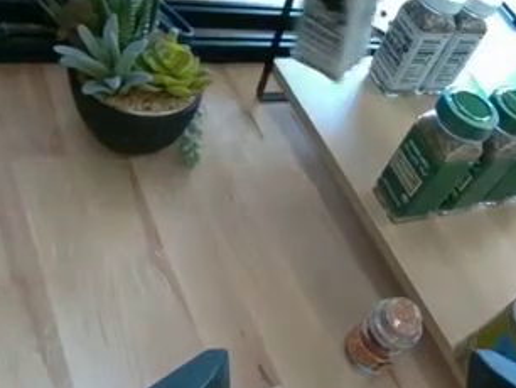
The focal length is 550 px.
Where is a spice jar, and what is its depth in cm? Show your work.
Pixel: (385, 334)
Endpoints: (366, 315), (401, 352)
Apparent size = √((401 − 366)² + (352 − 315)²) = 51 px
True size ≈ 3.5 cm
Distance from the camera = focal length × true size ÷ apparent size = 550 × 3.5 ÷ 51 = 37.7 cm
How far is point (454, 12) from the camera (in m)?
0.474
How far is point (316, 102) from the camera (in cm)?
49.8
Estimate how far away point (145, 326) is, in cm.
37.2
